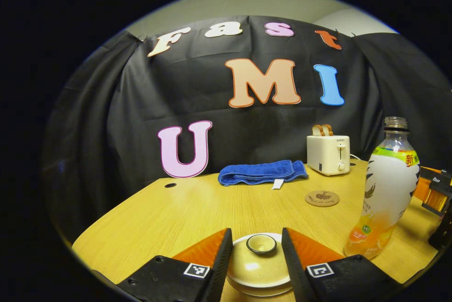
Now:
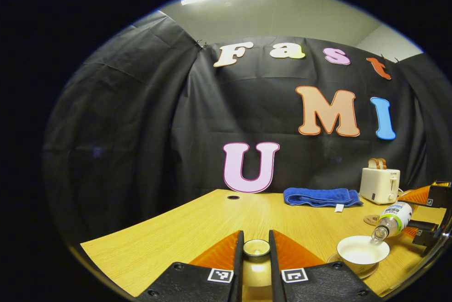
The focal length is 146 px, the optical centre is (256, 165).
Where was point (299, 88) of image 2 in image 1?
[230, 62]
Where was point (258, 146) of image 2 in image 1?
[190, 127]
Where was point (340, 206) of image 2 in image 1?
[279, 181]
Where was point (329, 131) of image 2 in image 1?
[263, 101]
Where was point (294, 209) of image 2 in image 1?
[230, 190]
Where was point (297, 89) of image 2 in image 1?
[227, 63]
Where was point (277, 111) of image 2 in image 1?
[206, 88]
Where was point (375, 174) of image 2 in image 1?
[320, 142]
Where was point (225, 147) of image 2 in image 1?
[159, 134]
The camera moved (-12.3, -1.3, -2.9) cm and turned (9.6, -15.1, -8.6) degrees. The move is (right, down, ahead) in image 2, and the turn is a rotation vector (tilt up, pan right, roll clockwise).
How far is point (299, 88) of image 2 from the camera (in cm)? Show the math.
Match in image 1: (230, 62)
Lens distortion: too large to triangulate
Depth by eye ≈ 66.3 cm
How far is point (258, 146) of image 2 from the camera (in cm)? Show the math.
Match in image 1: (190, 127)
Lens distortion: too large to triangulate
Depth by eye ≈ 73.5 cm
